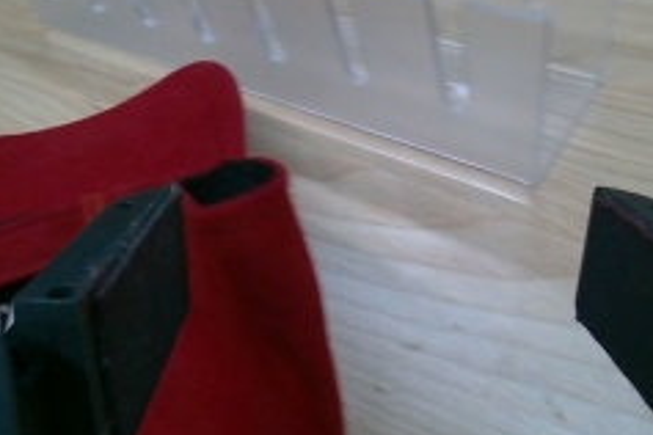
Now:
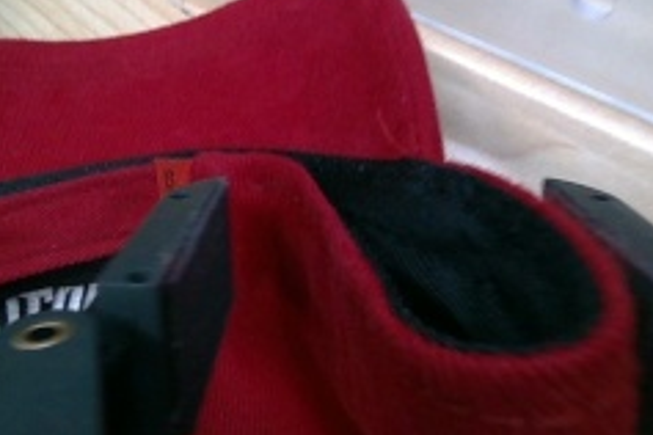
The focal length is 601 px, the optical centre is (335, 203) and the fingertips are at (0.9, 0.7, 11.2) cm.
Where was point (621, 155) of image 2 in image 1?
[398, 170]
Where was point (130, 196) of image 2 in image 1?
[64, 224]
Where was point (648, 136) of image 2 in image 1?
[413, 156]
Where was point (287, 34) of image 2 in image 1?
[169, 114]
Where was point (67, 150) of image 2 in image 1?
[14, 206]
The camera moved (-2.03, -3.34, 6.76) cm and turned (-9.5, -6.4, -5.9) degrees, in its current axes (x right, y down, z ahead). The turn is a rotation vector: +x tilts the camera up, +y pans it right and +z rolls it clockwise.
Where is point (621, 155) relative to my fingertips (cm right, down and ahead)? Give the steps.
Match in image 1: (398, 170)
Lens distortion: small
With the camera's turn undone = (398, 170) rotated by (9.5, 6.4, 5.9) degrees = (478, 77)
Parallax in x = 478 - 621 = -143 px
Pixels from centre = 478 - 335 = 143 px
Depth = (focal length * move right - pixels from centre * move ahead) / parallax = (601 * (-2.03) - 143 * 6.76) / (-143) = (-1220.03 - 966.68) / (-143) = -2186.71 / (-143) = 15.3 cm
Right of the camera = (x - centre x) * depth / focal length = (621 - 335) * 15.3 / 601 = 7.3 cm
Down from the camera = (y - centre y) * depth / focal length = (155 - 203) * 15.3 / 601 = -1.2 cm
Offset = (right, down, depth) - fingertips = (7.3, -1.2, 15.3) - (0.9, 0.7, 11.2) = (6.4, -1.9, 4.1) cm
Would the fingertips close on that exact spot? no
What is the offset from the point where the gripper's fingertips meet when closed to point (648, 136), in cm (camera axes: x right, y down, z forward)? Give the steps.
Match in image 1: (413, 156)
Lens distortion: small
With the camera's turn undone = (413, 156) rotated by (9.5, 6.4, 5.9) degrees = (496, 64)
Parallax in x = 496 - 648 = -152 px
Pixels from centre = 496 - 335 = 161 px
Depth = (focal length * move right - pixels from centre * move ahead) / parallax = (601 * (-2.03) - 161 * 6.76) / (-152) = (-1220.03 - 1088.36) / (-152) = -2308.39 / (-152) = 15.2 cm
Right of the camera = (x - centre x) * depth / focal length = (648 - 335) * 15.2 / 601 = 7.9 cm
Down from the camera = (y - centre y) * depth / focal length = (136 - 203) * 15.2 / 601 = -1.7 cm
Offset = (right, down, depth) - fingertips = (7.9, -1.7, 15.2) - (0.9, 0.7, 11.2) = (7.0, -2.4, 4.0) cm
Would the fingertips close on that exact spot? no
